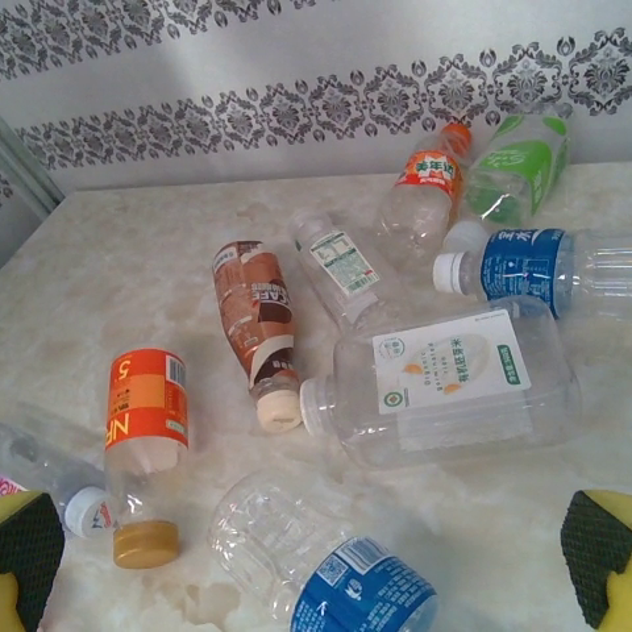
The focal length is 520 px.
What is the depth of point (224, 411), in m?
0.412
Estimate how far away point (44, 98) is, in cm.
65.5
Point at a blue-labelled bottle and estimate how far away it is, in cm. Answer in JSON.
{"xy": [337, 573], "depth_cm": 24.5}
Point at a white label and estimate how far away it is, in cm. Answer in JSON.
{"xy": [456, 382], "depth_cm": 30.2}
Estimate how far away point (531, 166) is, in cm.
39.7
